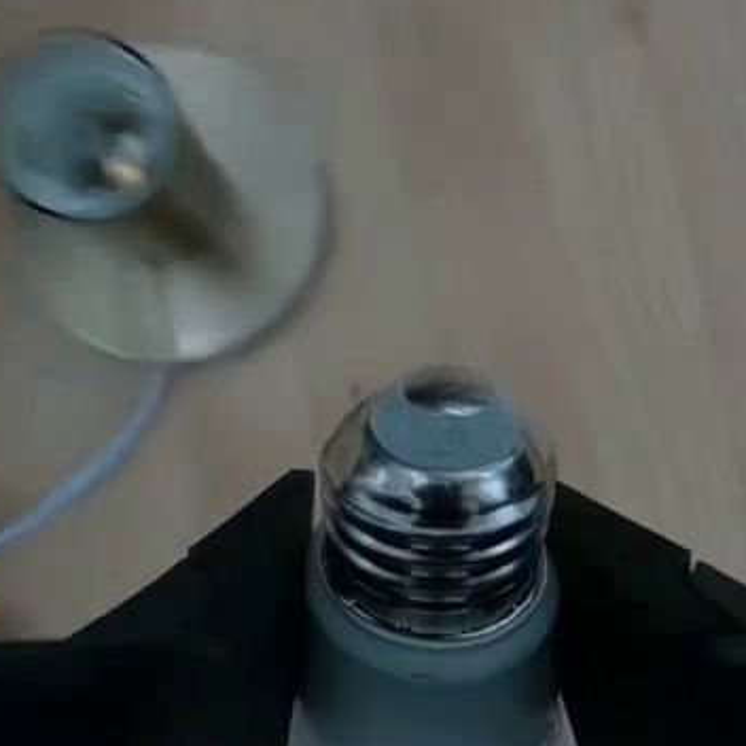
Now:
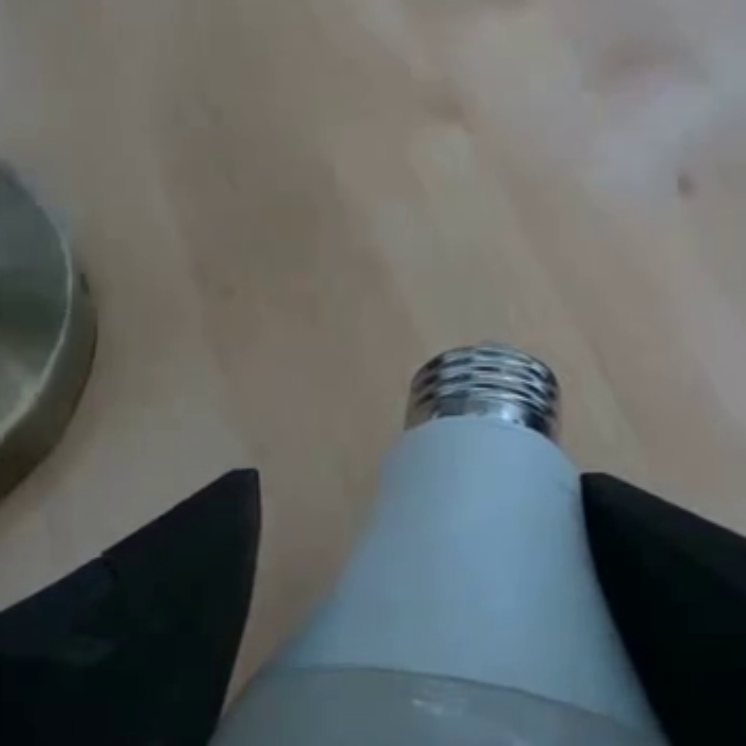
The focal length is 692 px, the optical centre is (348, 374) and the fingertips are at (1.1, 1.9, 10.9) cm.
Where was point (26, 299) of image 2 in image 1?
[293, 211]
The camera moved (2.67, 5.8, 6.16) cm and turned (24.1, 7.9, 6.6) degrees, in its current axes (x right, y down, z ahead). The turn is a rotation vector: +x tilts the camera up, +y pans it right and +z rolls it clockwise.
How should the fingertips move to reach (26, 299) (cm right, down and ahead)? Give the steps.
In image 1: (293, 211)
Lens distortion: small
With the camera's turn undone = (293, 211) rotated by (-24.1, -7.9, -6.6) degrees = (193, 519)
Parallax in y = 519 - 299 = 220 px
Pixels from centre = 519 - 374 = 145 px
Depth = (focal length * move down - pixels from centre * move ahead) / parallax = (692 * 5.8 - 145 * 6.16) / 220 = (4013.6 - 893.2) / 220 = 3120.4 / 220 = 14.2 cm
Right of the camera = (x - centre x) * depth / focal length = (26 - 348) * 14.2 / 692 = -6.6 cm
Down from the camera = (y - centre y) * depth / focal length = (299 - 374) * 14.2 / 692 = -1.5 cm
Offset = (right, down, depth) - fingertips = (-6.6, -1.5, 14.2) - (1.1, 1.9, 10.9) = (-7.7, -3.4, 3.3) cm
If I closed now, would that point be between the fingertips? no
